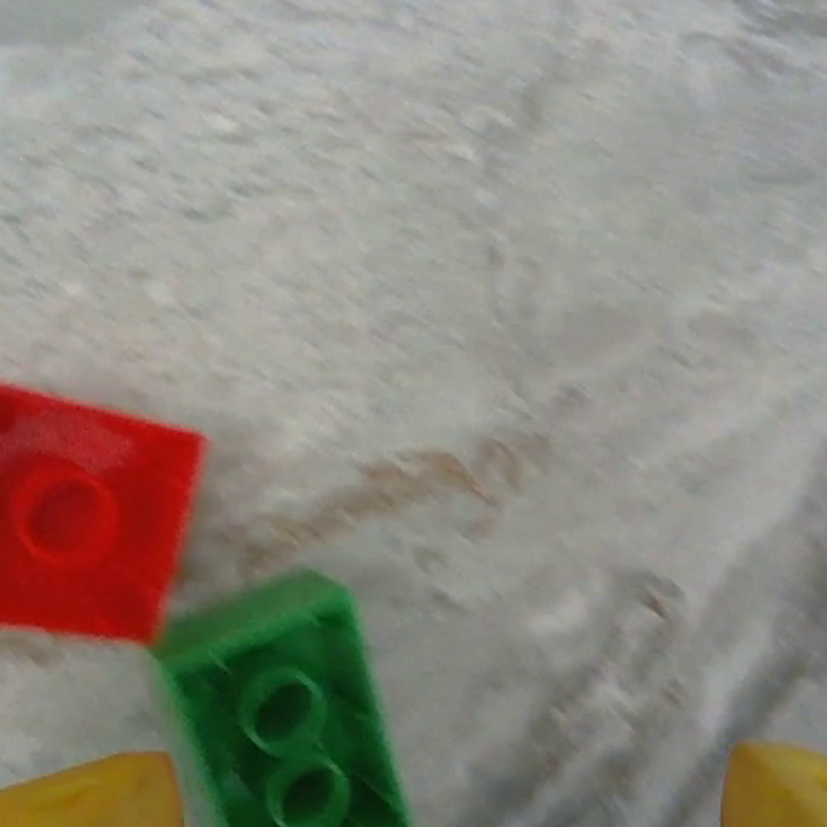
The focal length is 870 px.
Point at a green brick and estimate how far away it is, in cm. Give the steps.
Position in the image: (267, 681)
Opposite edges: (187, 771), (380, 719)
Span in pixels = √((380 − 187)² + (771 − 719)²) = 200 px
True span ≈ 3.2 cm
Distance = focal length × true span ÷ span in pixels = 870 × 3.2 ÷ 200 = 13.9 cm
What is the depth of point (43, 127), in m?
0.133
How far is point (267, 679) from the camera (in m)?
0.138
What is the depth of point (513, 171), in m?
0.178
